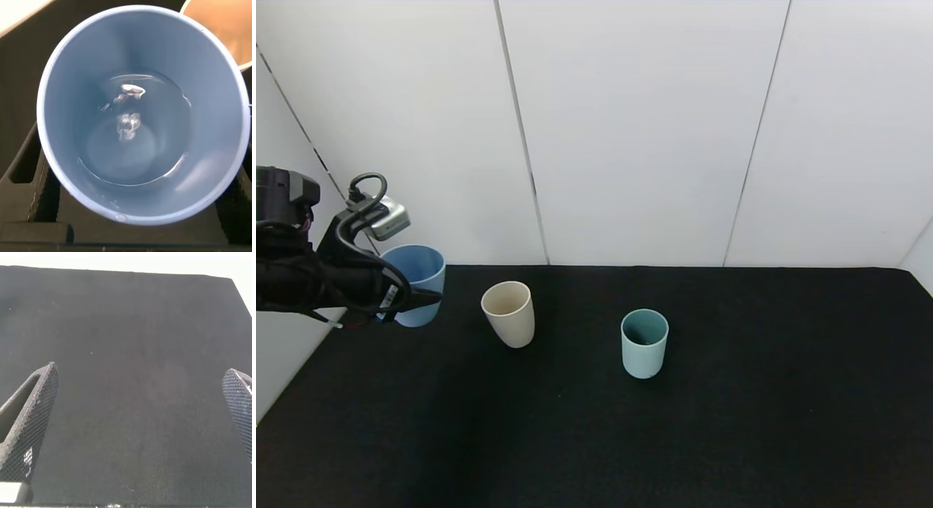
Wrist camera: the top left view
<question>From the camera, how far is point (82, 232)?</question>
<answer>30.9 centimeters</answer>
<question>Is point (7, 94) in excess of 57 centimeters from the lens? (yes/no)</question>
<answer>No</answer>
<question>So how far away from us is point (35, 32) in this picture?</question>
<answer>34.7 centimeters</answer>
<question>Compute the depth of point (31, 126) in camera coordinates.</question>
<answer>33.7 centimeters</answer>
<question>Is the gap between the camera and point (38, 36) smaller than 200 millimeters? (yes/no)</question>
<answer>No</answer>
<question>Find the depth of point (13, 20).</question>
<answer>34.5 centimeters</answer>
